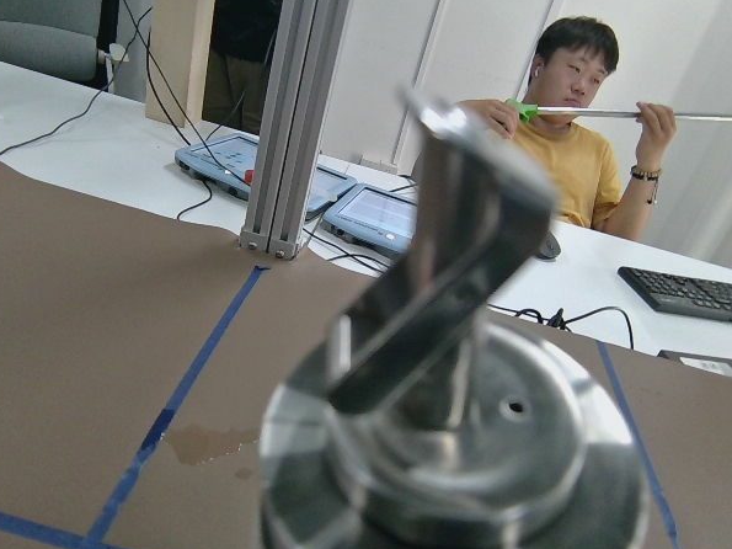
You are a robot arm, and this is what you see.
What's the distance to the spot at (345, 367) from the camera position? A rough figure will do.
15 centimetres
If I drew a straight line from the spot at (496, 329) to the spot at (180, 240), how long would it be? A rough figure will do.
51 centimetres
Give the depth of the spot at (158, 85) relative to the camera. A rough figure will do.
121 centimetres
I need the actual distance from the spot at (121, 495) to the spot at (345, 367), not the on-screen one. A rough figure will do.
28 centimetres
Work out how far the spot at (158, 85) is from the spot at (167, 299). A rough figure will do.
84 centimetres
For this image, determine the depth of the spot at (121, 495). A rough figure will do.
36 centimetres
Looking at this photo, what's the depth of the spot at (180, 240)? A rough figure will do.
64 centimetres
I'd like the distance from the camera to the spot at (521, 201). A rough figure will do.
12 centimetres
